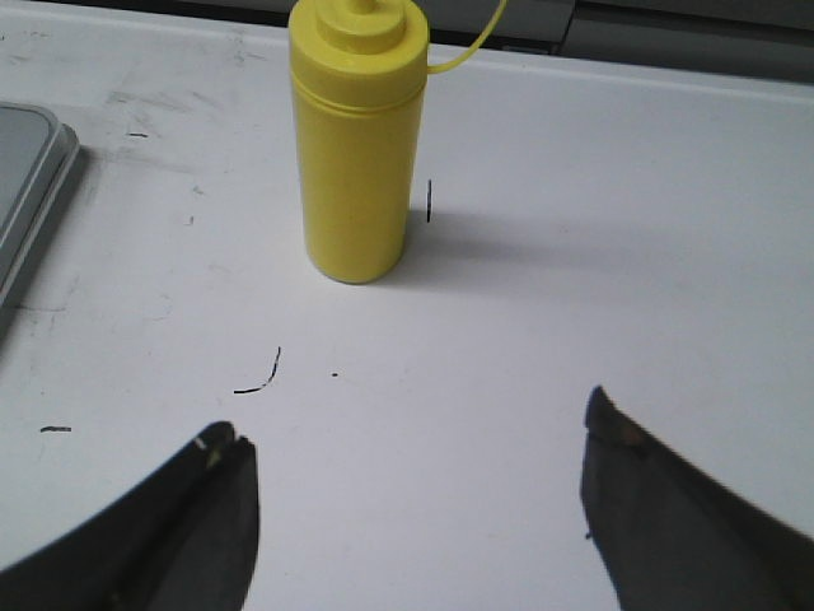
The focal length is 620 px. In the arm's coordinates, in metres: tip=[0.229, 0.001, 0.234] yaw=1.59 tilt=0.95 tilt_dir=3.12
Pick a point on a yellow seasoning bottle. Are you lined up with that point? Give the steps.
Yellow seasoning bottle: pixel (358, 57)
Going straight down, the gripper lands: below the image
Error right in the image: about -0.017 m
Error up in the image: about 0.184 m
Image right, in the arm's axes = (cos(yaw), sin(yaw)) = (cos(1.59), sin(1.59)) = (-0.019, 1.000)
Image up, in the arm's axes = (-sin(yaw), cos(yaw)) = (-1.000, -0.019)
Move = error right * image right + error up * image up = -0.017 * (-0.019, 1.000) + 0.184 * (-1.000, -0.019) = (-0.184, -0.020) m
Goal = tip + move = (0.229, 0.001) + (-0.184, -0.020) = (0.045, -0.019) m
Length of the move = sqrt((-0.184)^2 + (-0.020)^2) = 0.185 m
Lined up (within 0.02 m)? 0.185 >= 0.02, so no
